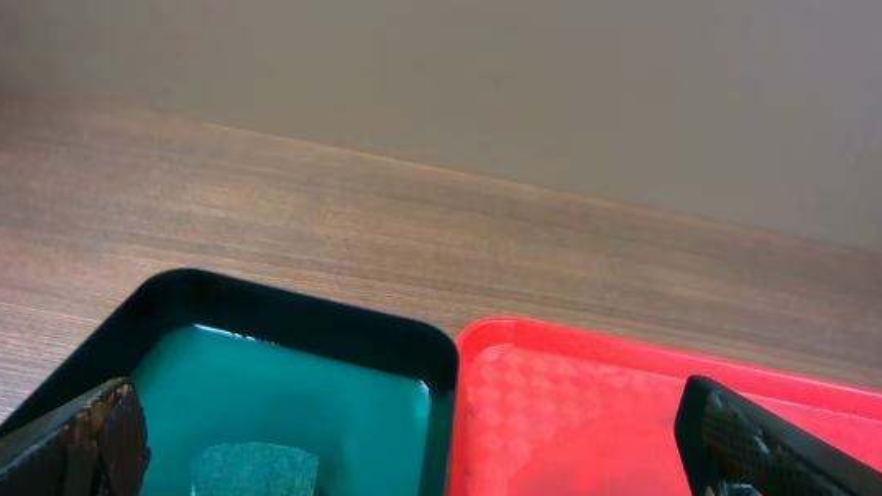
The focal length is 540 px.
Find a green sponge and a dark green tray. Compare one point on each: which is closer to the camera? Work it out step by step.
Green sponge: pixel (257, 482), depth ≈ 22.3 cm
Dark green tray: pixel (299, 324), depth ≈ 32.5 cm
Comparison: 22.3 < 32.5
Answer: green sponge
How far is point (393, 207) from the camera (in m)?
0.524
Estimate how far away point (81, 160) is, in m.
0.511
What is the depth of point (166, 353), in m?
0.313
